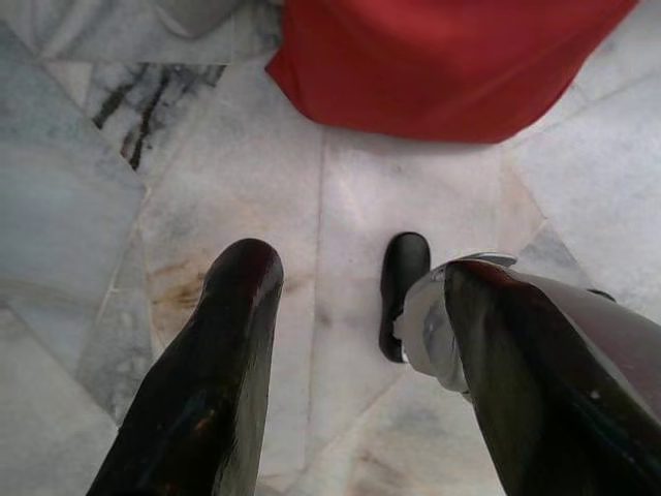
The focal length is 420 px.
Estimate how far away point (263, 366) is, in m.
0.082
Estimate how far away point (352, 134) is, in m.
0.617
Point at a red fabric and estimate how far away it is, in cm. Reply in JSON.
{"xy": [428, 69], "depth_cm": 36.8}
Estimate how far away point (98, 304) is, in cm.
64.3
